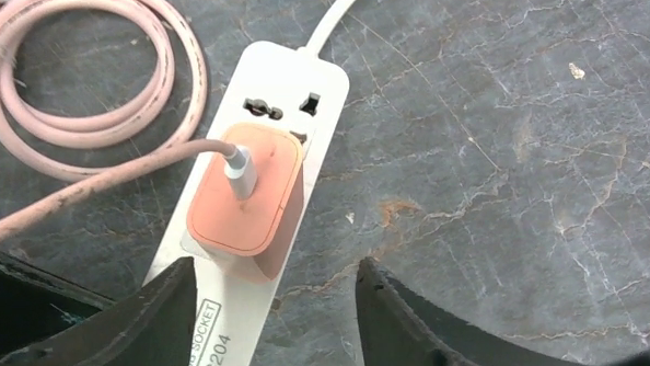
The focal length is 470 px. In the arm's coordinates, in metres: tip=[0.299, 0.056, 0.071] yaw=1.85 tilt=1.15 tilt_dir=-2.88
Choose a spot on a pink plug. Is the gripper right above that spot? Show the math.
Pink plug: at (246, 205)
Spot straight below the gripper: (274, 278)
Offset right in the picture ≈ -0.009 m
Offset up in the picture ≈ 0.017 m
Picture right, in the arm's axes = (cos(yaw), sin(yaw)) = (cos(1.85), sin(1.85)) = (-0.276, 0.961)
Picture up, in the arm's axes = (-sin(yaw), cos(yaw)) = (-0.961, -0.276)
Move = offset right · picture right + offset up · picture up = -0.009 · (-0.276, 0.961) + 0.017 · (-0.961, -0.276) = (-0.014, -0.013) m
Target = tip + move = (0.299, 0.056) + (-0.014, -0.013) = (0.285, 0.043) m
Length of the move = √((-0.014)² + (-0.013)²) = 0.019 m
Lined up (within 0.02 m)? 0.019 < 0.02, so yes
